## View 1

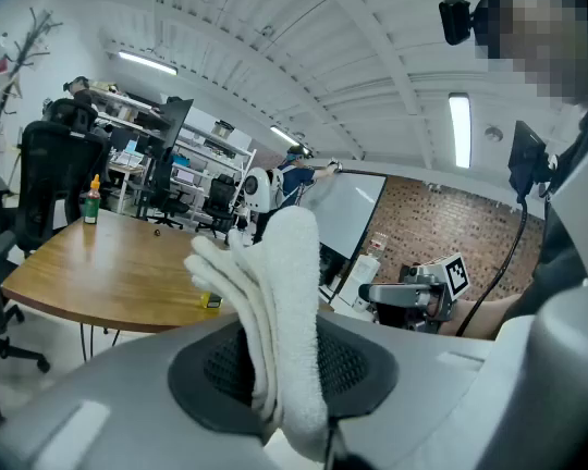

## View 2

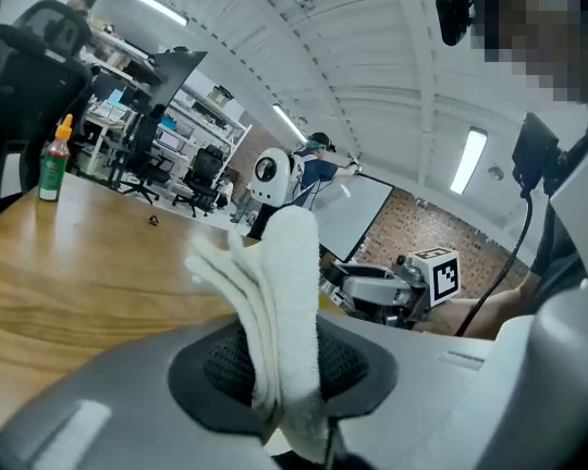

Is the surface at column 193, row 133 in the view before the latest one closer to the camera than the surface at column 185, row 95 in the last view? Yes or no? No
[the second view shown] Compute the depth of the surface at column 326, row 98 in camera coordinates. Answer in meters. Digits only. 2.23
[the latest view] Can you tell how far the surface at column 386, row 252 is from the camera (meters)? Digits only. 2.80
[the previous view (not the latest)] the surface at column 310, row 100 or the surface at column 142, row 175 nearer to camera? surface at column 142, row 175
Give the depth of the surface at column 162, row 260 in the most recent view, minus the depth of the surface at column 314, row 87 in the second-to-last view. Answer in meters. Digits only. -1.79
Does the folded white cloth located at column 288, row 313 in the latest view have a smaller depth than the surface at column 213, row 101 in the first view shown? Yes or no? Yes
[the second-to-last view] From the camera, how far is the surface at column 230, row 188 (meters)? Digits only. 3.12
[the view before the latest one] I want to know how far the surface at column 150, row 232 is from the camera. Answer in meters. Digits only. 0.57
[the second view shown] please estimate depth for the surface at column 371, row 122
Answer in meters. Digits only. 2.38
